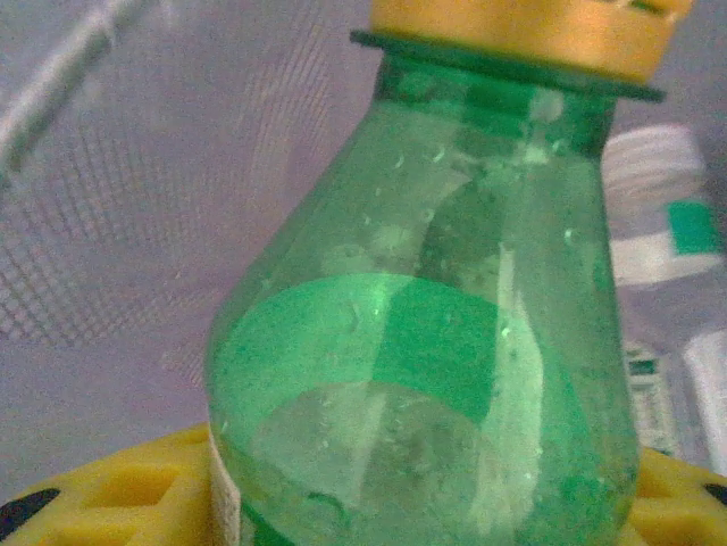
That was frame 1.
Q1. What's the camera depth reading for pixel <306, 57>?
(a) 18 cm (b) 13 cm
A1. (b)

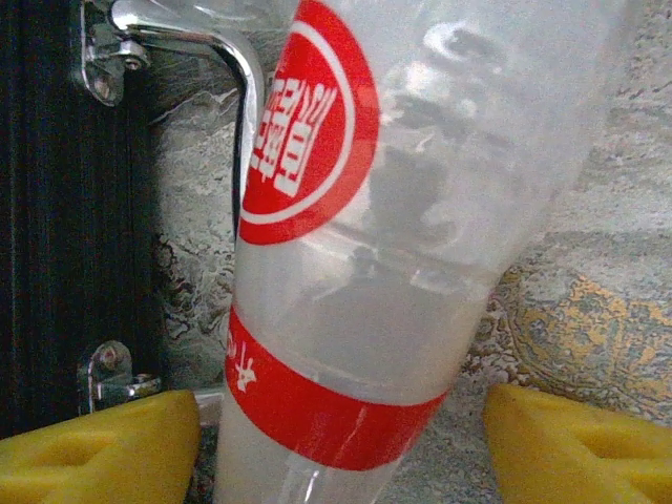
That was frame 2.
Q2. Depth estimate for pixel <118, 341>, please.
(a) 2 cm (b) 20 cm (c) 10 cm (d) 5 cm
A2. (c)

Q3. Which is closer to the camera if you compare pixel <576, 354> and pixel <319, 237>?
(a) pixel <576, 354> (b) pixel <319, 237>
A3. (b)

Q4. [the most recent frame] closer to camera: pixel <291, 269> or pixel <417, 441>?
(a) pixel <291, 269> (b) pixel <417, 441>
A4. (a)

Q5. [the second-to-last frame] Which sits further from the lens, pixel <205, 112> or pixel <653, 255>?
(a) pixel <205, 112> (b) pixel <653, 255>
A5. (b)

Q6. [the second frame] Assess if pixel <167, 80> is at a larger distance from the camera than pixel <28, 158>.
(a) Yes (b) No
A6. (a)

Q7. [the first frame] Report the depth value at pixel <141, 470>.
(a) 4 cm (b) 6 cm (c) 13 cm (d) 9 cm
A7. (b)

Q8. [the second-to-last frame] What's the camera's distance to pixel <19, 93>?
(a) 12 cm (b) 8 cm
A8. (b)

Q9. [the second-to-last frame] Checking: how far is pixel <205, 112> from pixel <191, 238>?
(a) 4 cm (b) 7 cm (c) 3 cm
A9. (a)

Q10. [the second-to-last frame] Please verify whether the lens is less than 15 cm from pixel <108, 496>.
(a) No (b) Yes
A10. (b)

